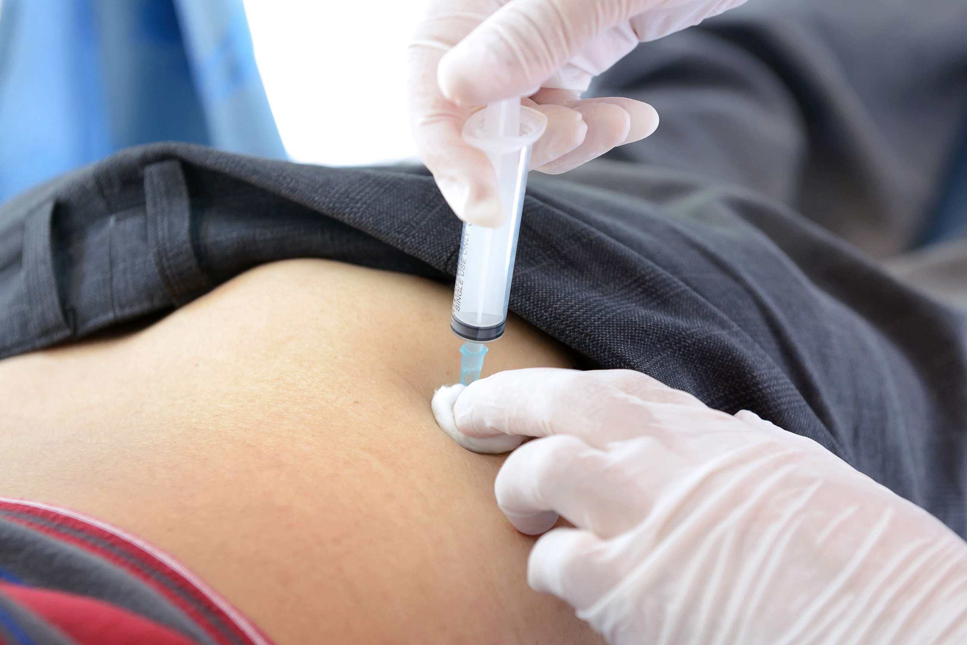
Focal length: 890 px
Q: How much distance lies between the syringe located at x=498, y=242 and the belt loop located at x=171, y=231, point to point in centimeters?
A: 12.9 cm
Q: How much distance lies between the spot at pixel x=668, y=530 and the cotton ball located at x=457, y=436, point to point in centimeters?
A: 7.1 cm
Q: How much distance lies between the spot at pixel x=619, y=535 and the spot at pixel x=446, y=361, point to point in centimeters?
A: 9.2 cm
Q: What is the depth value of the cotton ball in centimeters?
A: 27.0 cm
